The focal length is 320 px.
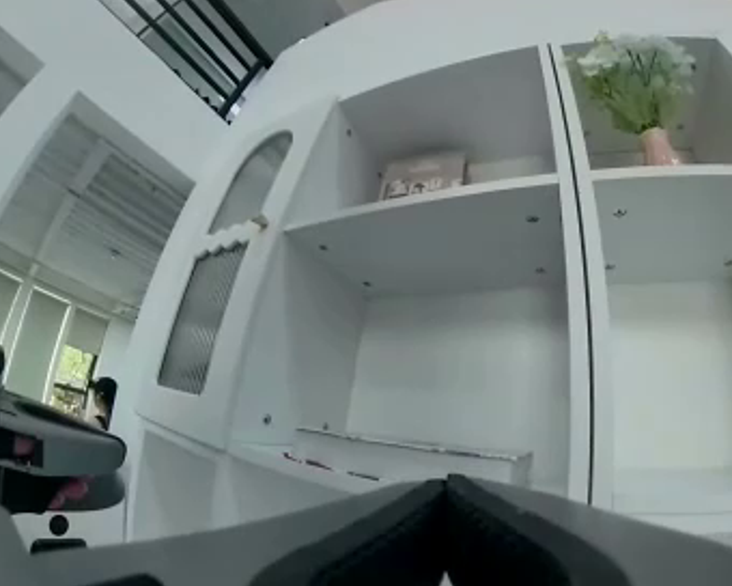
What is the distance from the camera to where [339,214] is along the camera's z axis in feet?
1.462

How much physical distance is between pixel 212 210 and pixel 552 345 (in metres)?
0.692

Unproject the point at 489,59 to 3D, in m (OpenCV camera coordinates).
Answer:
(0.184, -0.396, 0.457)

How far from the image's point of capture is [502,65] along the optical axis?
18.05 inches

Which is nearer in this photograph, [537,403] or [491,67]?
[537,403]

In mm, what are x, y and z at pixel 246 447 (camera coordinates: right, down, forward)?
(-152, 183, 375)

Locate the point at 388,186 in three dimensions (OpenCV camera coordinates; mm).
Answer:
(41, -217, 654)

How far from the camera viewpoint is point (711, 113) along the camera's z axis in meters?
0.290

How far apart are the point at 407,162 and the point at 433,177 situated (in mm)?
83

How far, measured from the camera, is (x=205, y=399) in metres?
0.421

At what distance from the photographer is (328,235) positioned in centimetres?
48.7

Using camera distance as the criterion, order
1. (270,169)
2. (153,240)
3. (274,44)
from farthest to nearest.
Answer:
(274,44)
(153,240)
(270,169)

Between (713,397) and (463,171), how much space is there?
0.565 m

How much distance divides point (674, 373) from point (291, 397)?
56.3cm

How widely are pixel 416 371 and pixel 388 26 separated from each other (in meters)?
1.733

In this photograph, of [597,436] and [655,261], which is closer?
[597,436]

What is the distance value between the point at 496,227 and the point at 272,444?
425mm

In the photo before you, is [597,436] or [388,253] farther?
[388,253]

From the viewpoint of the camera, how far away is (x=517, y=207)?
0.337 meters

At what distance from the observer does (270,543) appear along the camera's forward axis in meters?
0.066

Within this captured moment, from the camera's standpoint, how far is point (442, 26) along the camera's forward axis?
1.145 m

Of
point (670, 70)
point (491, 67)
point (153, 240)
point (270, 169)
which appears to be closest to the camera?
point (670, 70)

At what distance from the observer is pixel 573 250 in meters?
0.249
